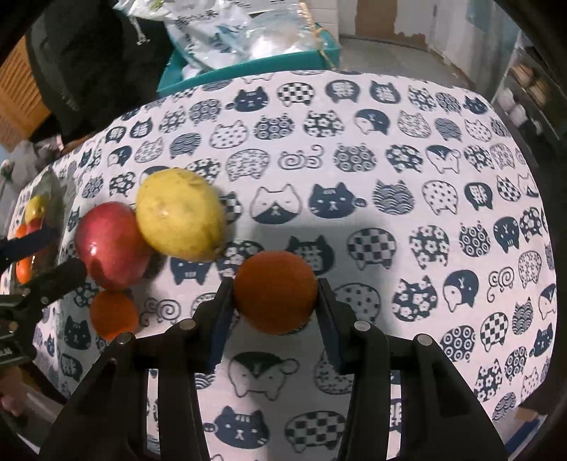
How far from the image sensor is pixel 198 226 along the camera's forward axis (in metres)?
0.136

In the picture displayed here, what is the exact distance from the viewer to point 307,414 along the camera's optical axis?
10.4 centimetres

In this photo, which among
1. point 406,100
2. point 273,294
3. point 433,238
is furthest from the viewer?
point 406,100

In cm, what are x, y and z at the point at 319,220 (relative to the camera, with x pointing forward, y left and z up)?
(17.3, -3.6, 0.8)

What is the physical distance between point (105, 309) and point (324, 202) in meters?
0.200

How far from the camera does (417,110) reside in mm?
184

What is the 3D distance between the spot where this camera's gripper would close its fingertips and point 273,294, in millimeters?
34

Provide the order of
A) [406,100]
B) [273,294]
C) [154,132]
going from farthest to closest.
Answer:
[154,132] → [406,100] → [273,294]

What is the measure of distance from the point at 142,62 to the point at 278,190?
54.3 cm

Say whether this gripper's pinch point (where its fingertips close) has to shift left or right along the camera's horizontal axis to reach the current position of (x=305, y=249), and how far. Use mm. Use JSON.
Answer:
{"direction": "right", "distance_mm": 23}

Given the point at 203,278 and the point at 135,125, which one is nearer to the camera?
the point at 203,278

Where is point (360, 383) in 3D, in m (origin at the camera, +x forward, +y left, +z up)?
(0.048, -0.025, -0.044)

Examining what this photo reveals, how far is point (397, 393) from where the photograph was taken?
0.106m

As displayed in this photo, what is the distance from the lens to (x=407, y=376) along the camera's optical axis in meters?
0.055

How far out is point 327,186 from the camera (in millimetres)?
182

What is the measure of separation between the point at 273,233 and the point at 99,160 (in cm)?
26.3

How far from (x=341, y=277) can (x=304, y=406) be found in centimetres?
9.7

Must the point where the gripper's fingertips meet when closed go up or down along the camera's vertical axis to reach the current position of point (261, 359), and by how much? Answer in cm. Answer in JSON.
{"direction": "down", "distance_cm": 5.4}

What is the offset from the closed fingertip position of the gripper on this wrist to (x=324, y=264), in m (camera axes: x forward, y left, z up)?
(0.030, -0.036, 0.010)

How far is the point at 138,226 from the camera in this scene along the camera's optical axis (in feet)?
0.456

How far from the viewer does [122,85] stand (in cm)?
40.4

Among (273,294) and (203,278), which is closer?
(273,294)

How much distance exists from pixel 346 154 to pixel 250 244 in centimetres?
12.0

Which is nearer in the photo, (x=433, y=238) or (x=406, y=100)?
(x=433, y=238)

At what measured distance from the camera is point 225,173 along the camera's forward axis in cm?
20.1

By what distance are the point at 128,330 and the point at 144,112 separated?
0.906 ft

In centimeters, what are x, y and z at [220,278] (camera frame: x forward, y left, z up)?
(16.6, 4.2, -3.9)
